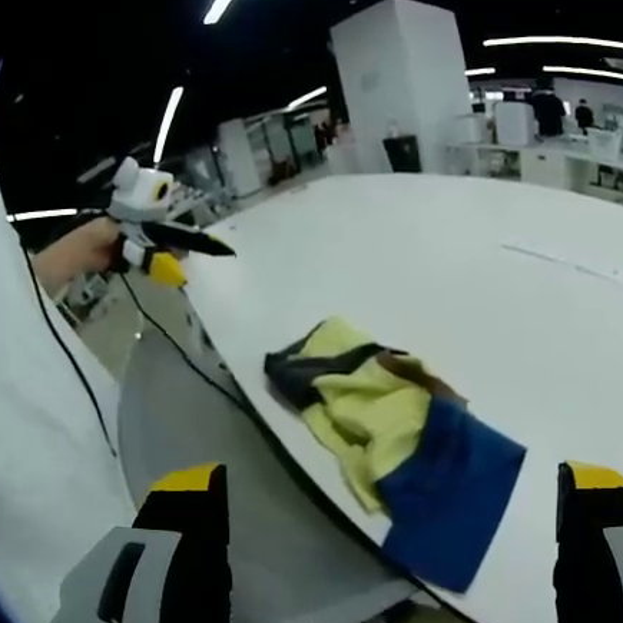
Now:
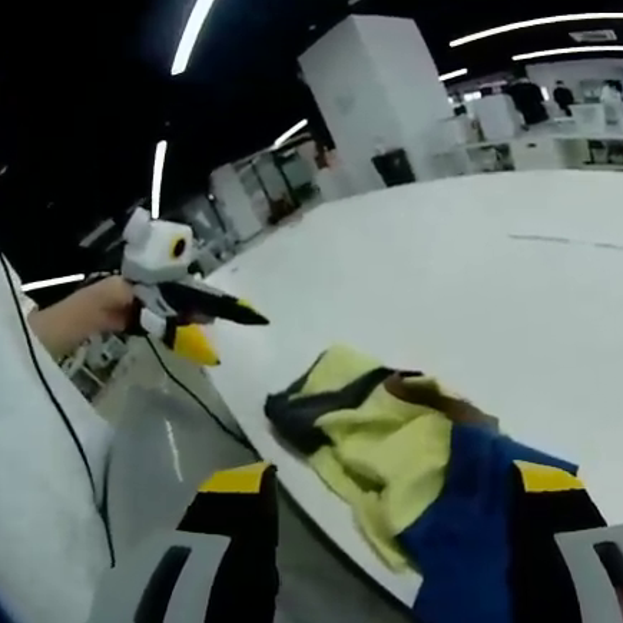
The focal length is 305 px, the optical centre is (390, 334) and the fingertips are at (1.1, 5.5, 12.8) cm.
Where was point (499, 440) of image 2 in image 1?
[467, 417]
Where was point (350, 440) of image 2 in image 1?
[341, 400]
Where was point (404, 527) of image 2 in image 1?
[382, 476]
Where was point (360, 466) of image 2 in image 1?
[348, 422]
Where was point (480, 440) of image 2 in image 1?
[452, 415]
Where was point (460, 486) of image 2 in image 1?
[430, 448]
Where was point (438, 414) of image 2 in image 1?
[420, 389]
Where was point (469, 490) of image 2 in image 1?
[438, 453]
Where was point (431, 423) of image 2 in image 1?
[414, 395]
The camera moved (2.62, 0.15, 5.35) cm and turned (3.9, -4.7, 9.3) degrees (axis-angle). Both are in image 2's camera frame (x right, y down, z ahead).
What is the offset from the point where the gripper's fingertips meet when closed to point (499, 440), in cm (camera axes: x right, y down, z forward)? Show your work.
Same point in image 1: (467, 417)
Lens distortion: too large to triangulate
Depth by eye ≈ 20.9 cm
Right of the camera ≈ 8.2 cm
Down from the camera ≈ 8.1 cm
Offset = (right, down, depth) - fingertips = (8.2, 8.1, 20.9) - (1.1, 5.5, 12.8) = (7.1, 2.6, 8.1) cm
Between the fingers? no
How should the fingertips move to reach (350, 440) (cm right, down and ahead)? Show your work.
Same point in image 1: (341, 400)
Lens distortion: small
With the camera's turn undone = (341, 400) rotated by (-3.9, 4.7, -9.3) degrees = (379, 427)
Shift in x = 379 - 350 = 29 px
Pixels from centre = 379 - 390 = -11 px
Depth = (focal length · move right - pixels from centre · move ahead) / shift = (305 · 2.62 - (-11) · 5.35) / 29 = (799.1 - (-58.85)) / 29 = 857.95 / 29 = 29.6 cm
Right of the camera ≈ -4.1 cm
Down from the camera ≈ 10.9 cm
Offset = (right, down, depth) - fingertips = (-4.1, 10.9, 29.6) - (1.1, 5.5, 12.8) = (-5.2, 5.4, 16.8) cm
Between the fingers? no
